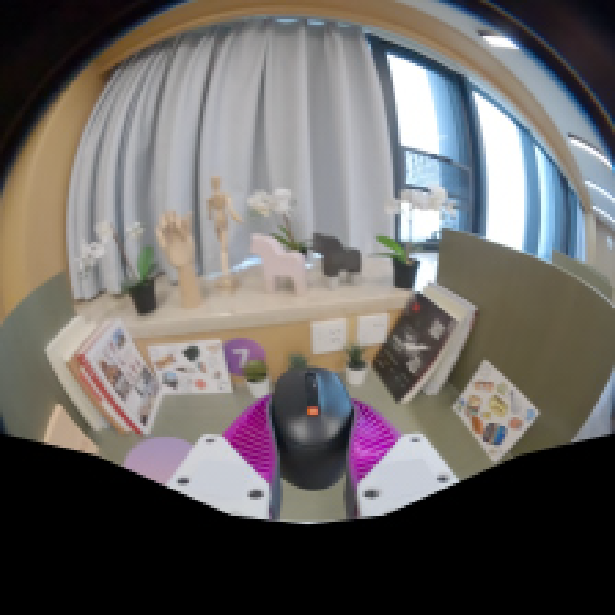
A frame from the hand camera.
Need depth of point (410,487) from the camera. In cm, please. That's 6.0 centimetres.
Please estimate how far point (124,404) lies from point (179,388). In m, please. Close to 0.190 metres.
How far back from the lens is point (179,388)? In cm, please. 56.1 centimetres or so.
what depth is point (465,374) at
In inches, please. Somewhere near 19.6 inches.
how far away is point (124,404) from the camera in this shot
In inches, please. Depth: 15.0 inches.
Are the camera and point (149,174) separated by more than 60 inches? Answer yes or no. no
